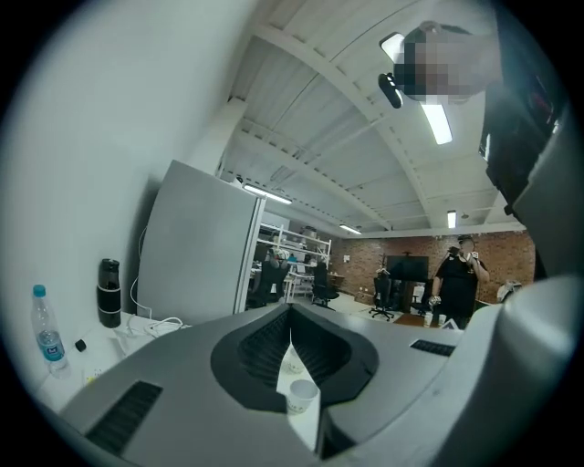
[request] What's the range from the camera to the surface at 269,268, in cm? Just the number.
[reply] 220
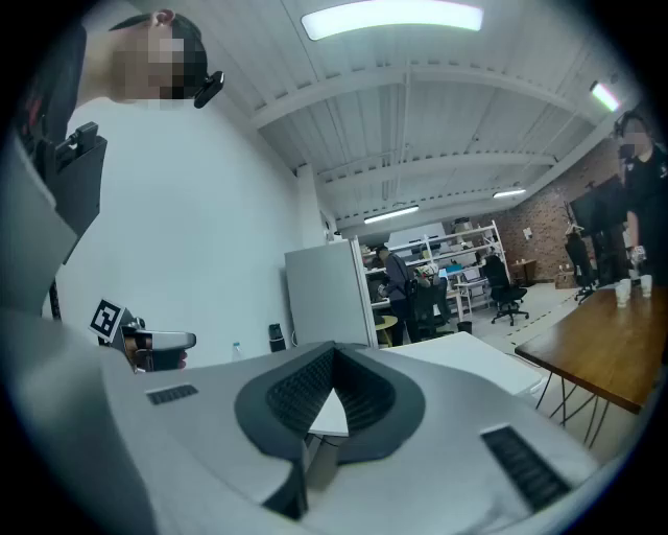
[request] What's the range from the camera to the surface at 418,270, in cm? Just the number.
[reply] 208
